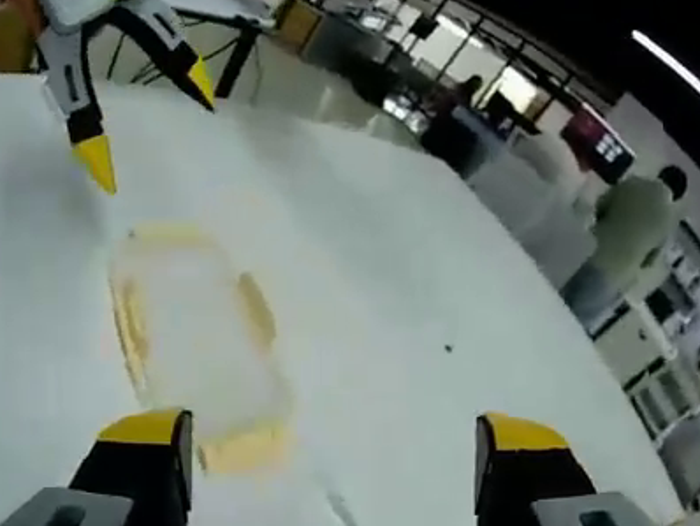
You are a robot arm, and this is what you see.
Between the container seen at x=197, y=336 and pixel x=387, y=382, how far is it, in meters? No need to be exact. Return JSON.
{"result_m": 0.18}
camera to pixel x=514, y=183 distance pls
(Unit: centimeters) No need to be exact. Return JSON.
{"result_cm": 120}
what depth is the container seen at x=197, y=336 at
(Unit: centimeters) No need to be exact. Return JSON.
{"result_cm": 26}
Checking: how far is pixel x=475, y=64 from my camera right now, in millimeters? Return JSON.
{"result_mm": 4929}
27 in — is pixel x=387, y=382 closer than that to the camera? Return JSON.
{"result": true}
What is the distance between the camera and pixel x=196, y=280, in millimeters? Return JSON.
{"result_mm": 289}
